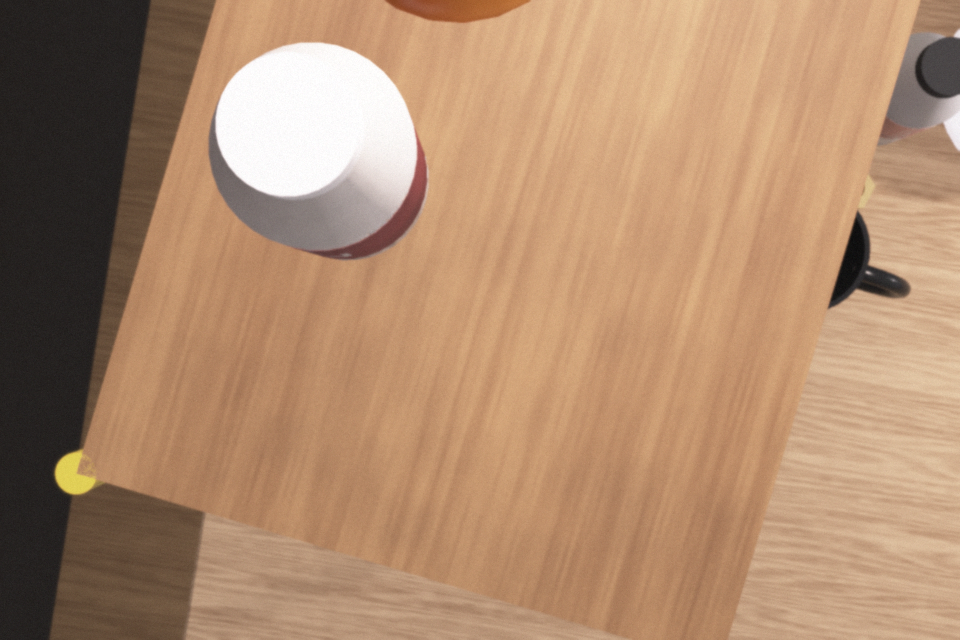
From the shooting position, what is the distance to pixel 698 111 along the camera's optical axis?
482 millimetres

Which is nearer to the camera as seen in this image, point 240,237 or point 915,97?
point 240,237

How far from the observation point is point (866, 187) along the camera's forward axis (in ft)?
3.131

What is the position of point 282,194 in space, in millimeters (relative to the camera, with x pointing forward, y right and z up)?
(334, -41, 26)

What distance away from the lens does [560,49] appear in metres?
0.482

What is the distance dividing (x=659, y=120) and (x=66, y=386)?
4.613ft

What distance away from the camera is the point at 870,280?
2.884 ft

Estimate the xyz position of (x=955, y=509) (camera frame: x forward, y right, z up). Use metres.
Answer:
(0.970, 0.289, -0.115)

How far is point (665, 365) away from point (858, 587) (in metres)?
0.539

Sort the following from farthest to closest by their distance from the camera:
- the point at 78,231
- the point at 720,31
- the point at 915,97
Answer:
1. the point at 78,231
2. the point at 915,97
3. the point at 720,31

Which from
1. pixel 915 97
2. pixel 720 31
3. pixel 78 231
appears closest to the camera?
pixel 720 31

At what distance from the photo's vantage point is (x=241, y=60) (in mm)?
482

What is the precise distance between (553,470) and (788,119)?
5.03 inches

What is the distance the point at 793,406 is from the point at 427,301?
0.378ft

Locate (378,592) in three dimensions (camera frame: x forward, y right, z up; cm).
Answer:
(97.1, -6.2, -16.6)

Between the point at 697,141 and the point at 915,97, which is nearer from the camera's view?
the point at 697,141

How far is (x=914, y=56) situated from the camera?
836 millimetres

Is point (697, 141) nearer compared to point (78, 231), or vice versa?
point (697, 141)

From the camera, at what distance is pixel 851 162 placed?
48.2cm

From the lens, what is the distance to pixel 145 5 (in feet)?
6.113

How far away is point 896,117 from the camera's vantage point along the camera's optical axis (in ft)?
2.834

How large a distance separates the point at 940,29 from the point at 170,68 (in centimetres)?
113.0

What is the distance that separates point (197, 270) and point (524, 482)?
118 millimetres
